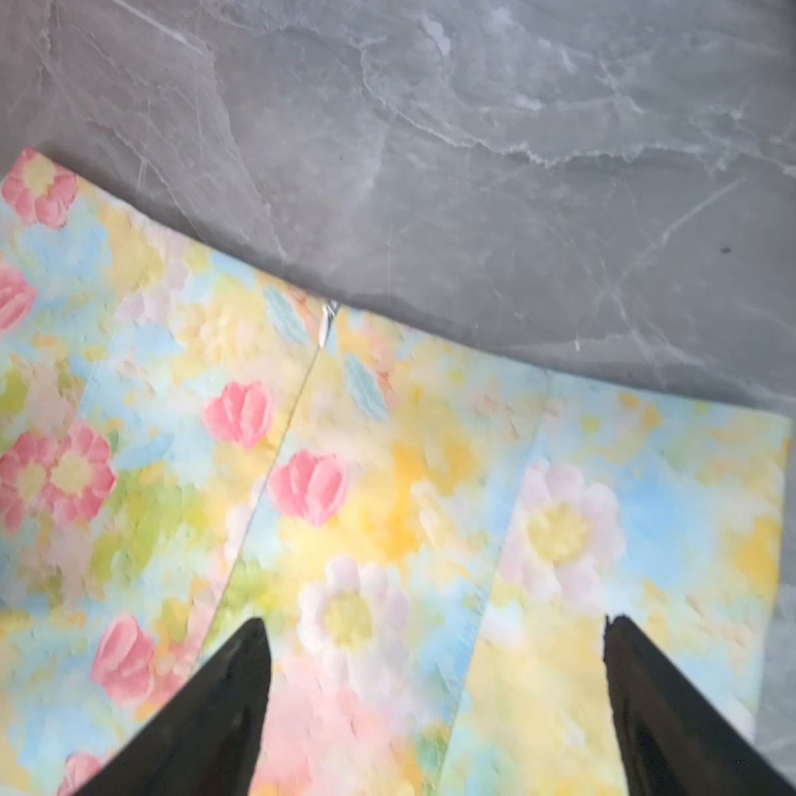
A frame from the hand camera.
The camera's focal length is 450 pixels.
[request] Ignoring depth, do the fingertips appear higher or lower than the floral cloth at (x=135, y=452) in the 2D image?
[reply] Lower.
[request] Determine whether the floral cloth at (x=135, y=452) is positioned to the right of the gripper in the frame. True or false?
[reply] False.
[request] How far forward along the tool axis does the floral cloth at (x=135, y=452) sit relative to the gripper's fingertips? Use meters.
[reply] 0.115
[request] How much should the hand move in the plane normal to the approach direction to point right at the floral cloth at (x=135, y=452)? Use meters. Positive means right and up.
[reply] -0.146, -0.033
